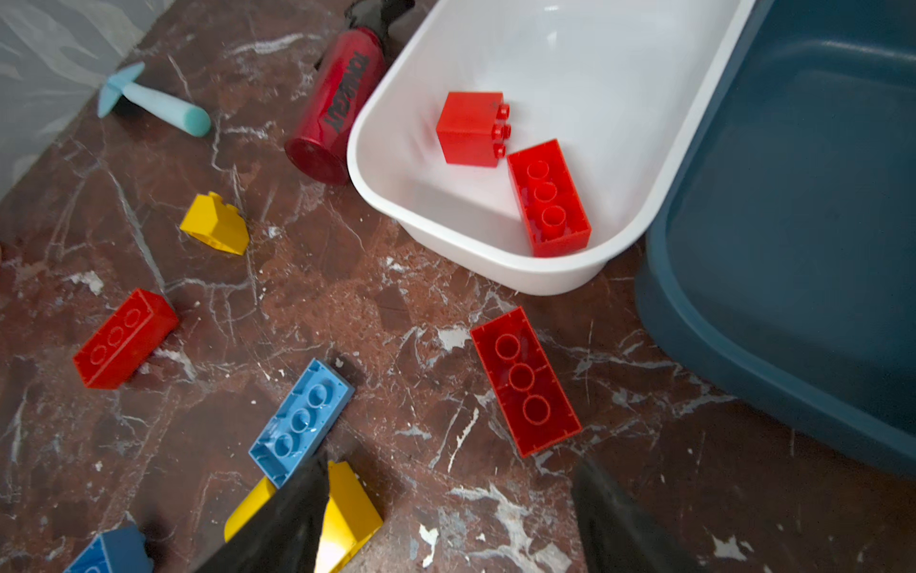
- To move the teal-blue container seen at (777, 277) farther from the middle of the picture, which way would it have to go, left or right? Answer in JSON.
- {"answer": "right"}
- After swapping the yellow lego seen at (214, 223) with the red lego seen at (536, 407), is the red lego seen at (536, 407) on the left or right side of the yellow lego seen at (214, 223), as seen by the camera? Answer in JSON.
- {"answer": "left"}
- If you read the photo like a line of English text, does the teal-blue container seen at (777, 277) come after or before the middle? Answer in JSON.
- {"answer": "after"}
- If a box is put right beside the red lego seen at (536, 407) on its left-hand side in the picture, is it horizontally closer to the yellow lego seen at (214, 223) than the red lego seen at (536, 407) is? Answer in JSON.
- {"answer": "yes"}
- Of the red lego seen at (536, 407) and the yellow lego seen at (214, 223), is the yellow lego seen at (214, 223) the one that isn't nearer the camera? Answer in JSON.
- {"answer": "yes"}
